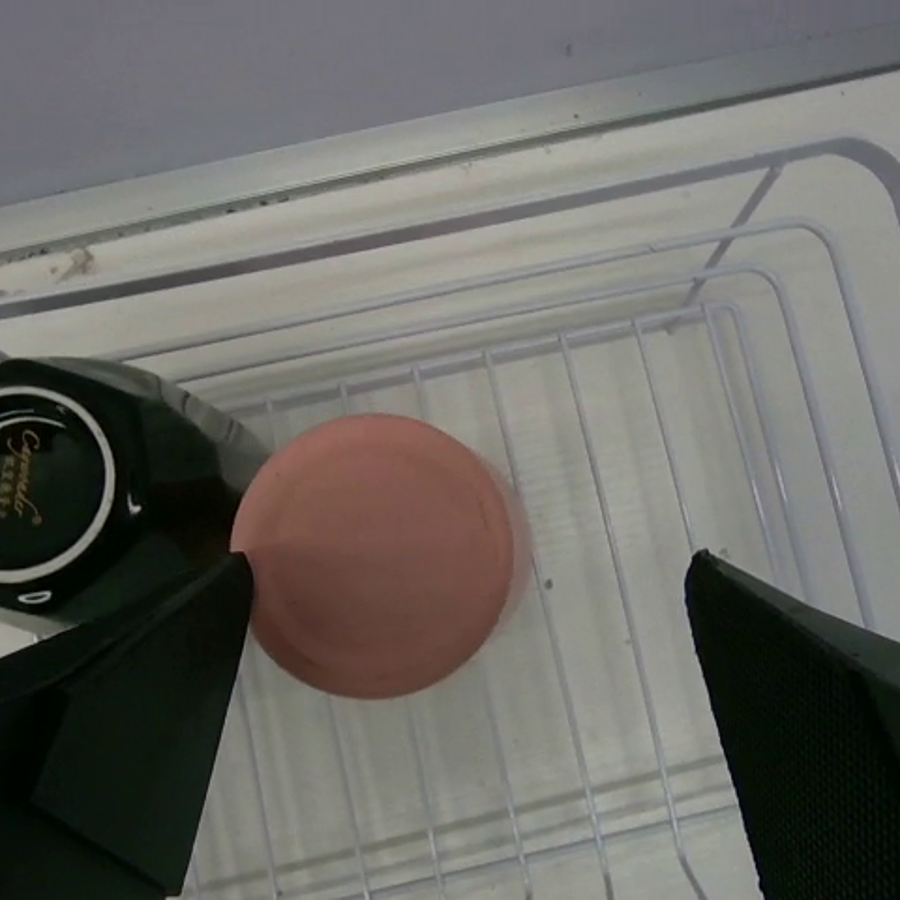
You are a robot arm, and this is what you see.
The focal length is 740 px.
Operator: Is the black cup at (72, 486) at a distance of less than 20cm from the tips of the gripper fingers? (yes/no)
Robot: Yes
